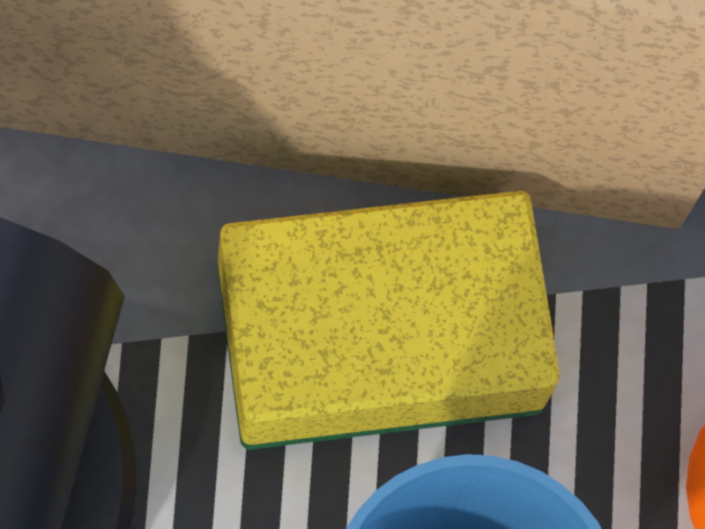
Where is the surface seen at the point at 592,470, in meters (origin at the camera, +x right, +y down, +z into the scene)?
(0.076, 0.065, 0.896)

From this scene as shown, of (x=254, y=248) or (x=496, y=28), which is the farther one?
(x=254, y=248)

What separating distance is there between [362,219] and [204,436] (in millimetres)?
86

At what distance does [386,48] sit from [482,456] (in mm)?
118

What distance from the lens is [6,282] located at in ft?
2.48

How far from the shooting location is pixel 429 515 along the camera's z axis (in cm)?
82.6

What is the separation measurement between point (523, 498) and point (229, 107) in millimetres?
156

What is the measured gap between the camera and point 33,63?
0.85 meters

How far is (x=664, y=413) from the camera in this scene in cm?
90.3

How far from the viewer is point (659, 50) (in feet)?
2.56

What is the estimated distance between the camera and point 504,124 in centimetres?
85.0

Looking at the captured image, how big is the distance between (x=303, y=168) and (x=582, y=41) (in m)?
0.16

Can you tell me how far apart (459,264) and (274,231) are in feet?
0.19

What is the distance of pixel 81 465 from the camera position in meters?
0.85

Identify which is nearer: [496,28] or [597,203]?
[496,28]

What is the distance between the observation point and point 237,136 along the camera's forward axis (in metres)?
0.89

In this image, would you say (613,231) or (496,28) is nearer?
(496,28)

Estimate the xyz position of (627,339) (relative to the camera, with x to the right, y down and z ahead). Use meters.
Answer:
(0.088, 0.024, 0.909)

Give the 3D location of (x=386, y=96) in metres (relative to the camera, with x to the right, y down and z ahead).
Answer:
(0.010, -0.050, 0.841)

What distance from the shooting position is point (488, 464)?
0.79 m

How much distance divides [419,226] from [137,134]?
0.10 meters
